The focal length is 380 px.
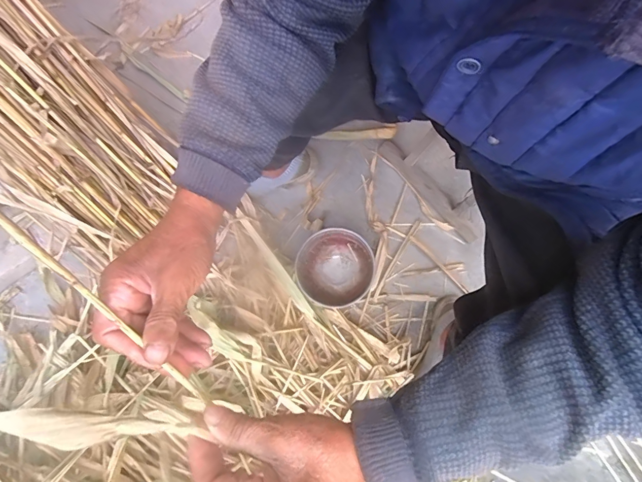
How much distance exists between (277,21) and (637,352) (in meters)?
0.357

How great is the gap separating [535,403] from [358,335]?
1.786 feet

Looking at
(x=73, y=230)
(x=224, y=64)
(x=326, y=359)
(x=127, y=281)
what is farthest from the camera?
(x=326, y=359)

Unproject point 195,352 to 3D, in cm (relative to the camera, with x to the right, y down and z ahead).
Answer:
(-10.2, 9.1, 30.7)

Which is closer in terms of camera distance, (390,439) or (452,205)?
(390,439)

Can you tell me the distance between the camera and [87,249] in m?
0.705

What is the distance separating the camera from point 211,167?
313mm

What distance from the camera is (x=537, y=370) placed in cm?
26.2

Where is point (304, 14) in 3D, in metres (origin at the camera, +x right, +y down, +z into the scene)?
(-0.014, -0.192, 0.320)

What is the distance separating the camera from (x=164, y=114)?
874 millimetres

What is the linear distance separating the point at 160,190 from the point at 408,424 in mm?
658

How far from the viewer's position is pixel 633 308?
24.4 cm

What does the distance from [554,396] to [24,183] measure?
29.78 inches

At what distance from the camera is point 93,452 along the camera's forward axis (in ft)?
2.061

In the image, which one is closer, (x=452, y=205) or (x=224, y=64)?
(x=224, y=64)

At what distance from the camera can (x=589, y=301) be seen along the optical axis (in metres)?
0.268

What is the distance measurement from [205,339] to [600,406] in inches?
11.26

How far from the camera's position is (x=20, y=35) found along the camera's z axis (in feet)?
1.916

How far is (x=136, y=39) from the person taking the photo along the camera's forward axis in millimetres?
900

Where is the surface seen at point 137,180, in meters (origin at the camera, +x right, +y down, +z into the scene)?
(-0.351, -0.116, 0.718)

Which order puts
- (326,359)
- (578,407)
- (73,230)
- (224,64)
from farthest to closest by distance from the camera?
(326,359) > (73,230) > (224,64) > (578,407)

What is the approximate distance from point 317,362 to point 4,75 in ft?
2.319

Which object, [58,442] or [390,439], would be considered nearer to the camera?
[58,442]
